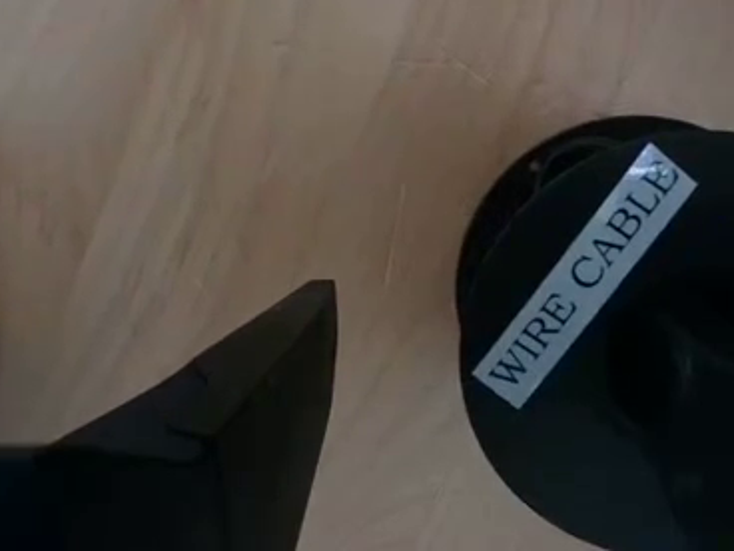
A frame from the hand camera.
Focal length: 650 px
**In order to align with the disc seen at (695,294), should the arm translate left or right?**
Right, judging by the image.

